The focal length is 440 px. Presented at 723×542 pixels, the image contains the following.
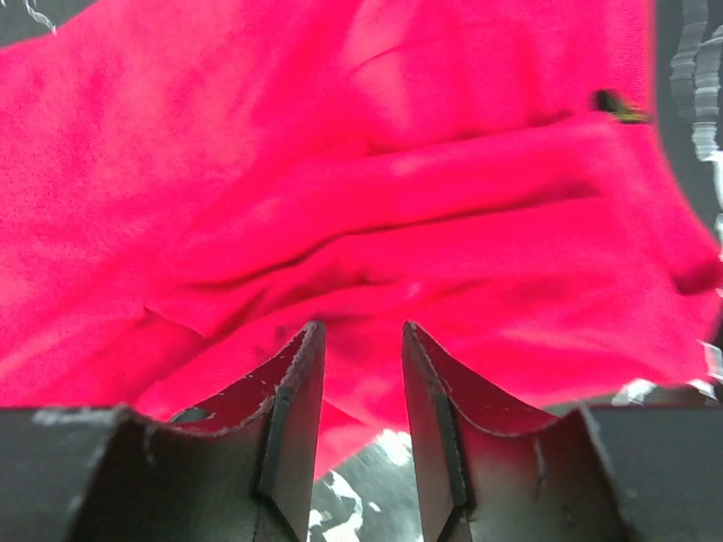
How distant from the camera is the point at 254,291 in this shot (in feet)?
0.543

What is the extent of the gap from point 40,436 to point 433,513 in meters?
0.076

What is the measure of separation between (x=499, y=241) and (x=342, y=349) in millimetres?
72

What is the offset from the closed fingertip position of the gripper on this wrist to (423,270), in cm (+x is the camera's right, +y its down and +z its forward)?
(2.3, -2.1, 1.4)

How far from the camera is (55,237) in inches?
6.52

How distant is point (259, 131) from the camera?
0.167m

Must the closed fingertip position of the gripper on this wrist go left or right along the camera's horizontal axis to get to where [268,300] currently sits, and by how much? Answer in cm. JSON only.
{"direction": "left", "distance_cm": 3.5}

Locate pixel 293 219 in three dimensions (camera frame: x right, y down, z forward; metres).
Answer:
(-0.027, -0.020, 0.161)

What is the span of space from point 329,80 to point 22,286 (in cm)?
14.2

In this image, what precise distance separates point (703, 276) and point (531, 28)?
0.434ft

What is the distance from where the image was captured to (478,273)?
167 millimetres

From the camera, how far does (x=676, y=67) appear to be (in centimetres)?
19.2

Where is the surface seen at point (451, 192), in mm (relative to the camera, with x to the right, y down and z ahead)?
(32, -31, 167)

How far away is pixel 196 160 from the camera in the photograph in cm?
16.8

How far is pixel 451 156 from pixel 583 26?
0.253 ft

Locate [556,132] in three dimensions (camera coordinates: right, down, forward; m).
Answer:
(0.072, -0.054, 0.167)

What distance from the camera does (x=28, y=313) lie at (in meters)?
0.170

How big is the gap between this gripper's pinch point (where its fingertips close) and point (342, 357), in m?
0.024

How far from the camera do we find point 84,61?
0.159 m

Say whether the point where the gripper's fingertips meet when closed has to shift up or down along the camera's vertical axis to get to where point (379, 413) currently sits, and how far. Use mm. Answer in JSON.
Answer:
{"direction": "down", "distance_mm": 35}

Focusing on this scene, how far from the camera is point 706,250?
0.649 feet

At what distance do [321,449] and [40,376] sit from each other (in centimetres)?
11.4
